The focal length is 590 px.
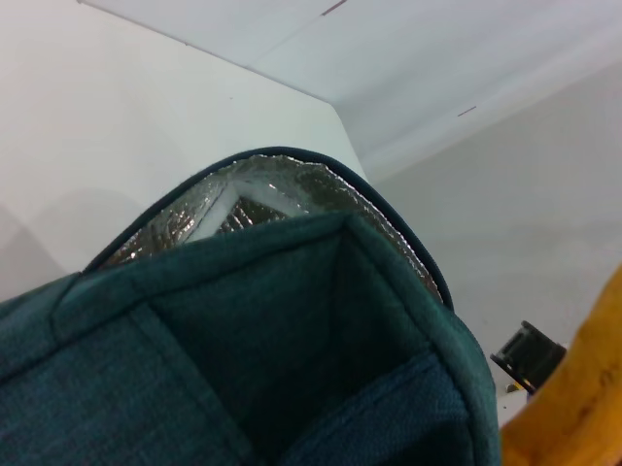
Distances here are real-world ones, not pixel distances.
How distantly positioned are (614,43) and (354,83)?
0.53 metres

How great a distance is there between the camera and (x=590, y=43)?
3.193 feet

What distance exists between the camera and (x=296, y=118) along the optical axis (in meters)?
0.76

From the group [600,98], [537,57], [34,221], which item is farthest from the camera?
[600,98]

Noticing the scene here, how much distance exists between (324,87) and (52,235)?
1.653ft

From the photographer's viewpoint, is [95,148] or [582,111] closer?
[95,148]

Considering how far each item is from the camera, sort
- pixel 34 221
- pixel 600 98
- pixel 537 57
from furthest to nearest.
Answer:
pixel 600 98
pixel 537 57
pixel 34 221

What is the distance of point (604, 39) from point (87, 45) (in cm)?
87.0

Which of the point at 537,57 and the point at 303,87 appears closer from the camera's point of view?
the point at 303,87

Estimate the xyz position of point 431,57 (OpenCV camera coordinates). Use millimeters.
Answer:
(169, -238, 793)

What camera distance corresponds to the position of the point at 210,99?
0.57m

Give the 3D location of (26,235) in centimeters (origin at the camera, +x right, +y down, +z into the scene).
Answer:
(-14.5, 0.0, 31.2)

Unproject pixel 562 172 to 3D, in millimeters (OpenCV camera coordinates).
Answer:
(598, -148, 1384)

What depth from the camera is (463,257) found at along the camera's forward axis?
58.24 inches

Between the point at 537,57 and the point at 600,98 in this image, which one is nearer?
the point at 537,57

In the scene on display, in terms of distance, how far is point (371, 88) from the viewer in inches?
32.55

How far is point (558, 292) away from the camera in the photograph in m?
1.45

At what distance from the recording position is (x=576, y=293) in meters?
1.44

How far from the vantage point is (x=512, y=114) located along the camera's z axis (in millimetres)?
1288

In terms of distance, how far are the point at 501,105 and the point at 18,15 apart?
0.96 m

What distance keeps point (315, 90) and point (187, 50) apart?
0.24 m

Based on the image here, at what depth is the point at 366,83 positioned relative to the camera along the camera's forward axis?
80.0 centimetres

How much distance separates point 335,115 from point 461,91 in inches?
8.86
